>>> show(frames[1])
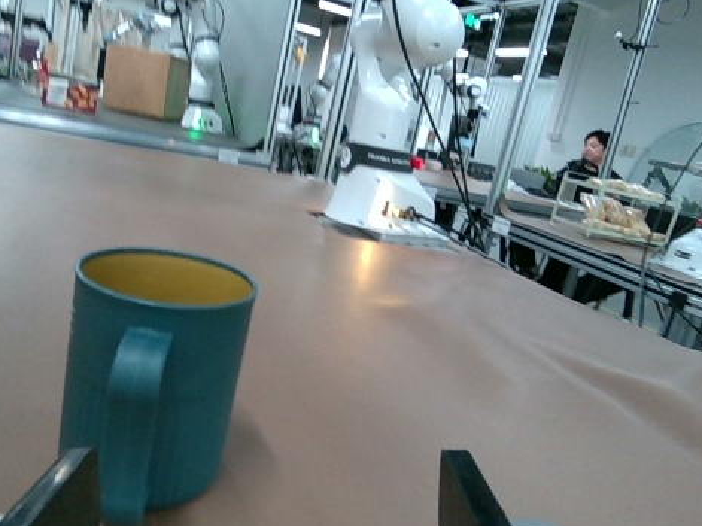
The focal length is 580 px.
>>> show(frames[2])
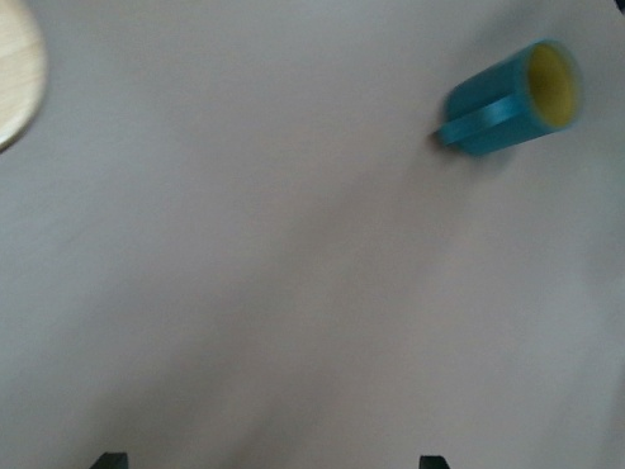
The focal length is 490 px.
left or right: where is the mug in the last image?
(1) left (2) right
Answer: 2
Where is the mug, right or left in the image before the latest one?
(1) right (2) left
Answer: 2
